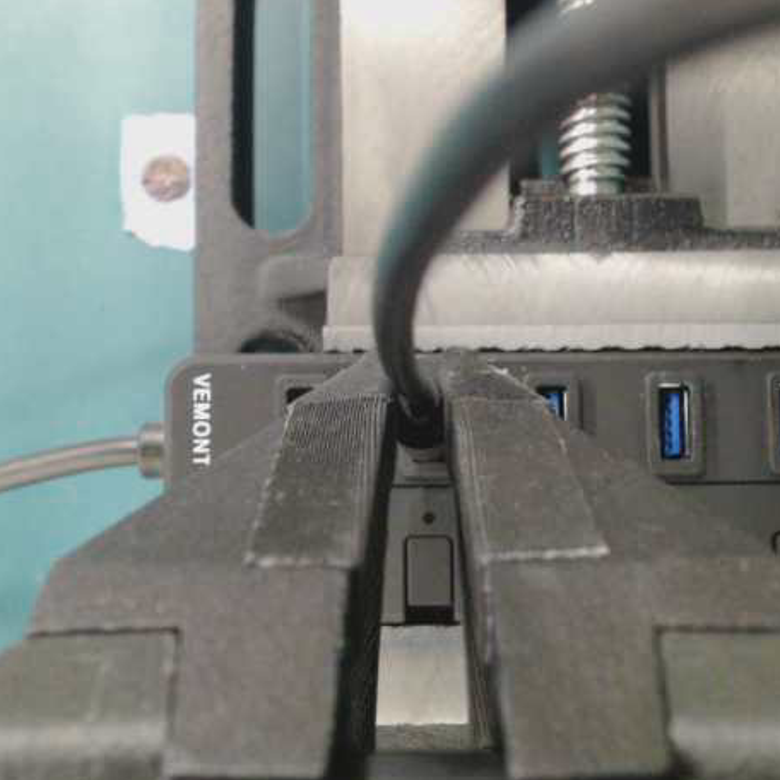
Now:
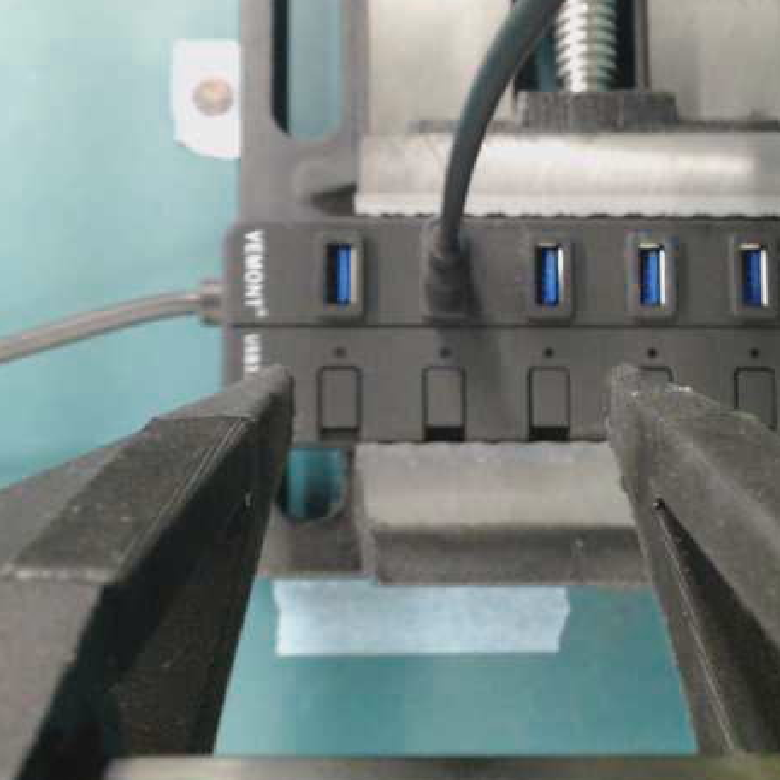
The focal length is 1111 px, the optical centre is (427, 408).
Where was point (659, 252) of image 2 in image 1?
[683, 392]
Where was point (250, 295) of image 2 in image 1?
[198, 450]
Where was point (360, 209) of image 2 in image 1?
[328, 344]
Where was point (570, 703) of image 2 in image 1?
out of view
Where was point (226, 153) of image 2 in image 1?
[182, 244]
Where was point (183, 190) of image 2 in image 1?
[133, 288]
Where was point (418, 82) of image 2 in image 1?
[398, 175]
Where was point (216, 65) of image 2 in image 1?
[170, 142]
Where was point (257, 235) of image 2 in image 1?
[206, 379]
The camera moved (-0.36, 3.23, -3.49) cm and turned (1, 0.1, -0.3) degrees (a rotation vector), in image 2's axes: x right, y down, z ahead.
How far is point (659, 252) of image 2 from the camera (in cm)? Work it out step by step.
Same point in image 1: (683, 392)
Lens distortion: small
Without the rotation = (683, 392) rotated by (-1, -0.1, 0.3) degrees = (681, 413)
Disparity in y = 413 − 252 = 161 px
Pixels from centre = 413 − 408 = 5 px
Depth = (focal length × move down − pixels from centre × move ahead) ÷ disparity = (1111 × 3.23 − 5 × (-3.49)) ÷ 161 = (3588.53 − (-17.45)) ÷ 161 = 3605.98 ÷ 161 = 22.4 cm
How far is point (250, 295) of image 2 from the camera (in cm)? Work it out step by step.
Same point in image 1: (198, 450)
Lens distortion: small
Without the rotation = (198, 450) rotated by (-1, -0.1, 0.3) degrees = (196, 468)
Disparity in y = 468 − 295 = 173 px
Pixels from centre = 468 − 408 = 60 px
Depth = (focal length × move down − pixels from centre × move ahead) ÷ disparity = (1111 × 3.23 − 60 × (-3.49)) ÷ 173 = (3588.53 − (-209.4)) ÷ 173 = 3797.93 ÷ 173 = 22.0 cm
